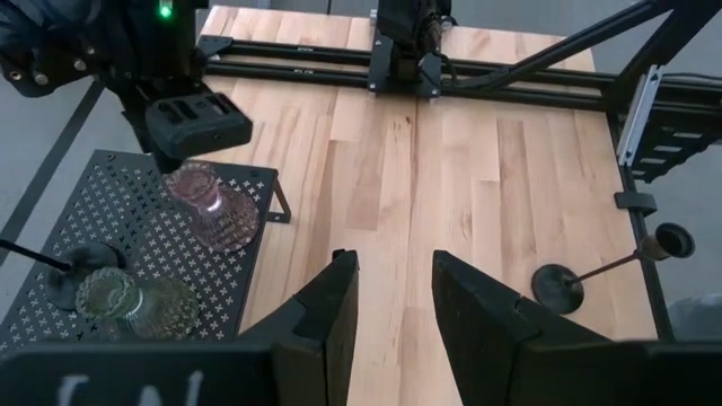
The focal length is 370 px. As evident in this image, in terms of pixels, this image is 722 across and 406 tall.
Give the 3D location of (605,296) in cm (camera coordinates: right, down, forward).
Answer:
(33.3, 12.3, 49.9)

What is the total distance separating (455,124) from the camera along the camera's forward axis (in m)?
0.62

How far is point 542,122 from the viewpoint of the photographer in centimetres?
62.7

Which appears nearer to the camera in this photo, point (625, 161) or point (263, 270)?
point (263, 270)

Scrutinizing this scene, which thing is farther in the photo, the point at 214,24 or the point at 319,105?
the point at 214,24

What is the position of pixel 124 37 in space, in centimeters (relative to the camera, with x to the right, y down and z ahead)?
(-14.2, -10.0, 21.4)

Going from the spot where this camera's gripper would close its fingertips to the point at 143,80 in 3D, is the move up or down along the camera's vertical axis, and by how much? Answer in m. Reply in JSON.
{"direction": "up", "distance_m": 0.102}

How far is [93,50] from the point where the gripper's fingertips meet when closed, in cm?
21.8

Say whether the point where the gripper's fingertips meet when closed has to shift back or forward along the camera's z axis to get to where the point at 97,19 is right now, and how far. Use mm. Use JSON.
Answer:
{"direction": "forward", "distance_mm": 92}

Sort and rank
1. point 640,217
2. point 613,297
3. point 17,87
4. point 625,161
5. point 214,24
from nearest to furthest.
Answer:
1. point 17,87
2. point 613,297
3. point 640,217
4. point 625,161
5. point 214,24

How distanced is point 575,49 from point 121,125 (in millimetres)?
1829

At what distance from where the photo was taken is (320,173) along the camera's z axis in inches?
22.60

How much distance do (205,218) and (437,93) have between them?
43.7cm

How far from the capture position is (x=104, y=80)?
0.23 m

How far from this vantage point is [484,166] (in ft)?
1.92

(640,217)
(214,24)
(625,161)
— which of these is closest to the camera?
(640,217)

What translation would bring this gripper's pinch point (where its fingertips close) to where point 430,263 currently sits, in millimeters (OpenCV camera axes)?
(83, 61, 403)

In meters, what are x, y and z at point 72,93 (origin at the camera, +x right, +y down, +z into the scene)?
(-1.406, -0.548, 1.744)

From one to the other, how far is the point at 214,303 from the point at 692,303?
2.008 feet

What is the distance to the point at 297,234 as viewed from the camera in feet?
1.74

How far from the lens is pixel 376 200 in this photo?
1.820 ft

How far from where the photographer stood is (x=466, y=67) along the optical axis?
0.65 m

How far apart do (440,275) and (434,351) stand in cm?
40.9

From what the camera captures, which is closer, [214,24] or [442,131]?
[442,131]

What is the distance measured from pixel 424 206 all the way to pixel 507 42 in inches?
15.92

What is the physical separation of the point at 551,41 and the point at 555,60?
0.20 m

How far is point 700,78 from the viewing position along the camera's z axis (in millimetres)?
656
